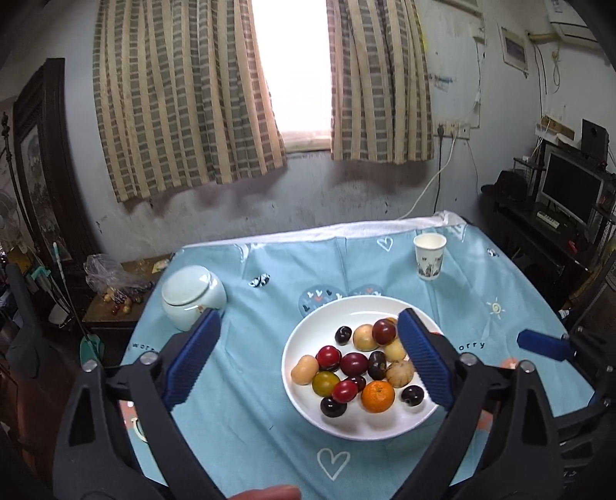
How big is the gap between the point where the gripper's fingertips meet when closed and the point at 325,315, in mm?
280

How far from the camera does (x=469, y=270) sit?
0.45m

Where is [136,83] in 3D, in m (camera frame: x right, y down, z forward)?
(-0.750, -0.703, 0.643)

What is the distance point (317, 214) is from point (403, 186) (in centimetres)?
45.4

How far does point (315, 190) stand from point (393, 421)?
0.97m

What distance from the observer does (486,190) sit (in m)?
0.99

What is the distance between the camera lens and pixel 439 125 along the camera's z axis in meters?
0.91

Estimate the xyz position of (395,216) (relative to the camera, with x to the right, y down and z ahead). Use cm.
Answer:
(45.6, -14.2, 117.9)

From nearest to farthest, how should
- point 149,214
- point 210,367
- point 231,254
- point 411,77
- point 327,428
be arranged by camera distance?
point 327,428 → point 210,367 → point 231,254 → point 411,77 → point 149,214

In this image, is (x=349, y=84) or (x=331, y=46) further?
(x=349, y=84)

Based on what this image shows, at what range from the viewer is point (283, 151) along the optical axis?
945mm

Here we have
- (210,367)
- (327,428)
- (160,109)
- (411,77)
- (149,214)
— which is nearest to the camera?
(327,428)

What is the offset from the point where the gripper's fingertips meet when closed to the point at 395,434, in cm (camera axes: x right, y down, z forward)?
(10.6, 19.7, 7.1)

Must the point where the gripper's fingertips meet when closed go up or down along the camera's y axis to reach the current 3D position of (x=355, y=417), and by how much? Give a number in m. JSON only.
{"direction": "down", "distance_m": 0.200}

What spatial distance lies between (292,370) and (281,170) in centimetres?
88.0

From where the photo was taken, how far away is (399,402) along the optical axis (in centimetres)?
25.9

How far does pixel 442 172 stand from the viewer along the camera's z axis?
1.03m

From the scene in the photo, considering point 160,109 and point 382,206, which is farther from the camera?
point 382,206

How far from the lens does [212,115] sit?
27.81 inches

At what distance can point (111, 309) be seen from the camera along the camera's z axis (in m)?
0.80

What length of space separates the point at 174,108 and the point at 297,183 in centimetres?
66.6

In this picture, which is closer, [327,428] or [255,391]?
[327,428]

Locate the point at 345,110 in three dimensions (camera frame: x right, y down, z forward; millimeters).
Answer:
(143, -507, 793)

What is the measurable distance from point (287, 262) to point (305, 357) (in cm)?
28.0

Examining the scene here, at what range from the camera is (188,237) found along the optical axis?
1134 mm

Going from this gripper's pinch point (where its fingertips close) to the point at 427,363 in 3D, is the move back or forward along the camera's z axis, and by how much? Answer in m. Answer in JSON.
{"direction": "back", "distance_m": 0.051}

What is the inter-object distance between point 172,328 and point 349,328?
13.59 inches
